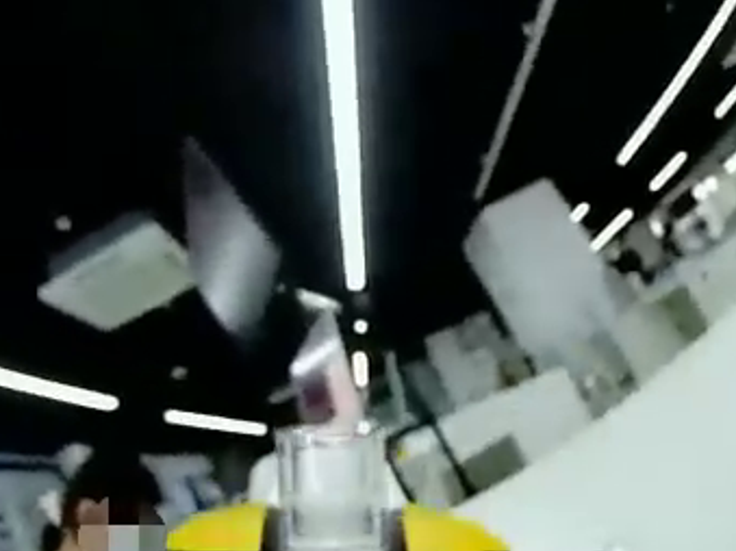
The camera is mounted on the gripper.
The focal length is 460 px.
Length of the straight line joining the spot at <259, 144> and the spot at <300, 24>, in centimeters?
89.1
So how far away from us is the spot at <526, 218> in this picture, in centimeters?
442.0
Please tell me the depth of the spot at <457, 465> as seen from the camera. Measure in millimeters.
1673
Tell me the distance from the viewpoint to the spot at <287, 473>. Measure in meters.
0.100
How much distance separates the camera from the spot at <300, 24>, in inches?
87.0
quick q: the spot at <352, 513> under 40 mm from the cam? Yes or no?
no
